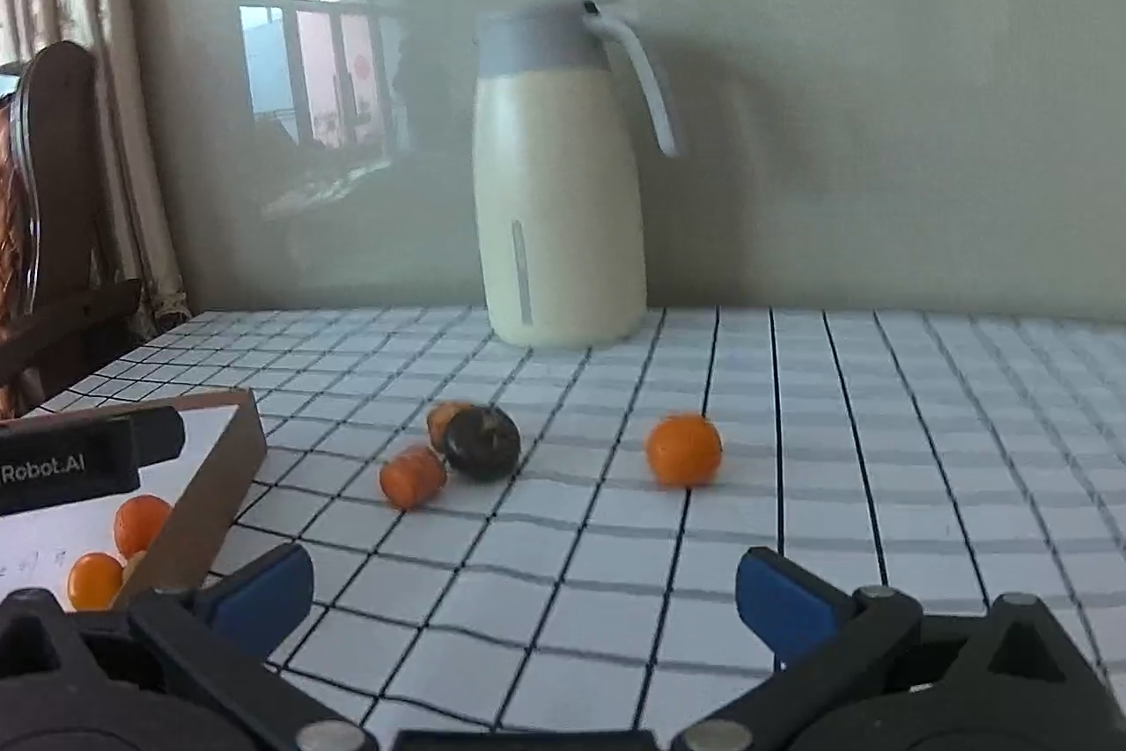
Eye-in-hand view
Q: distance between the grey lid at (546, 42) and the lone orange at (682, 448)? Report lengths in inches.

It comes to 11.9 in.

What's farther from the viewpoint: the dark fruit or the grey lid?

That would be the grey lid.

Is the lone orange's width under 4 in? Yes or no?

Yes.

